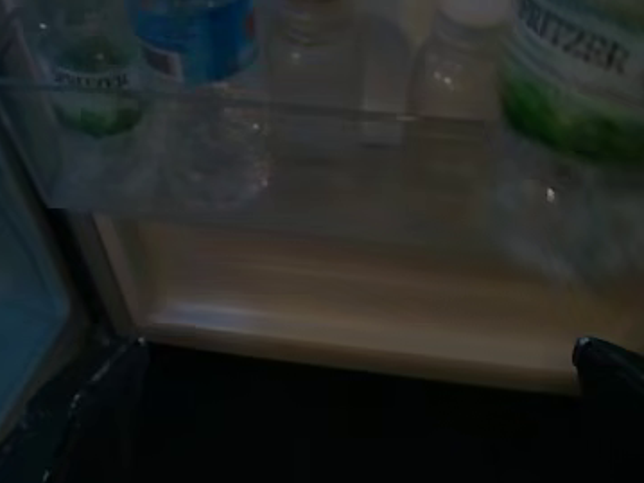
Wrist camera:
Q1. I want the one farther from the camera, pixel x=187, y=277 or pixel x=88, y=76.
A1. Pixel x=187, y=277.

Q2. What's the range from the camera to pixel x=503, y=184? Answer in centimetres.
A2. 35.8 centimetres.

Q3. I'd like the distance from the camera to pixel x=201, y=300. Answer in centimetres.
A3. 64.8 centimetres.

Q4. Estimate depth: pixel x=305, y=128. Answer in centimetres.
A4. 38.6 centimetres.

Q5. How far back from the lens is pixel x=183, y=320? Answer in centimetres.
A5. 64.9 centimetres.

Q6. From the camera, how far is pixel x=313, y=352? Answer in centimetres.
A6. 64.9 centimetres.

